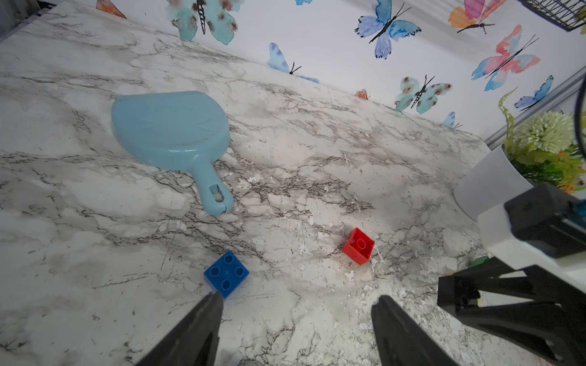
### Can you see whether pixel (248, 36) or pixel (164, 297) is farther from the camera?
Pixel (248, 36).

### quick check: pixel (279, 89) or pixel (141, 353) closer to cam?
Pixel (141, 353).

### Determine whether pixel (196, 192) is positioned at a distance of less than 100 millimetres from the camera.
No.

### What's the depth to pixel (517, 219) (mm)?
Roughly 116 millimetres.

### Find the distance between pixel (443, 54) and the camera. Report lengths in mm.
Roughly 472 millimetres.

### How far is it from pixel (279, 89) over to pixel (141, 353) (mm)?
Roughly 424 millimetres.

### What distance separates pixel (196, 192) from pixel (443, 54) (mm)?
Roughly 589 millimetres.

